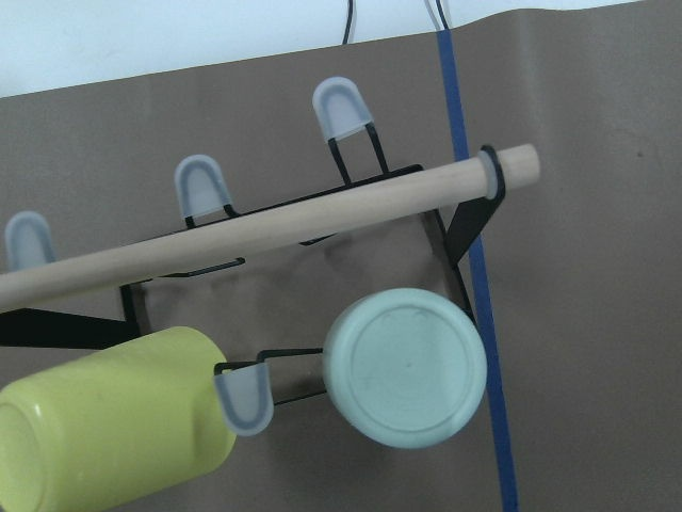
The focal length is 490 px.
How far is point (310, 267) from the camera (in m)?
0.349
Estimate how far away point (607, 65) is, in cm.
35.1
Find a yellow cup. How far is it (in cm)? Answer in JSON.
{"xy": [118, 428], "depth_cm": 19.2}
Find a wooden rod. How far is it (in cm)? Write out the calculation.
Location: (268, 228)
Edges: (238, 218), (247, 256)
Span in pixels = sqrt((247 - 238)**2 + (256 - 218)**2) = 39 px
Actual span ~ 1.4 cm
Distance = focal length * actual span / span in pixels = 490 * 1.4 / 39 = 17.6 cm
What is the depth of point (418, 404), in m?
0.176
